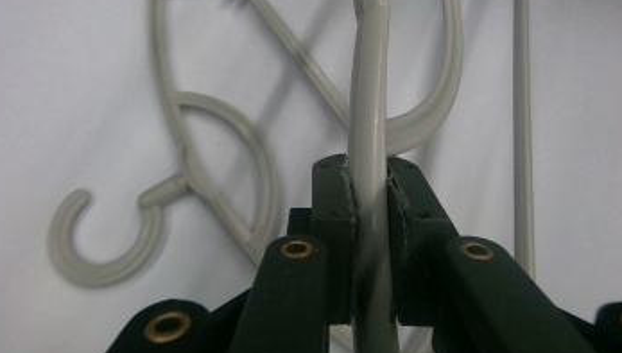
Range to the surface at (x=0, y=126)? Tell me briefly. 26.4 centimeters.
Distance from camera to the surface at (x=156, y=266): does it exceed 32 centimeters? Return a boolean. false
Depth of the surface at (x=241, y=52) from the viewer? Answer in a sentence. That's 27.6 centimeters.
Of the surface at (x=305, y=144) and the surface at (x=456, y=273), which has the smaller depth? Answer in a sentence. The surface at (x=456, y=273) is in front.
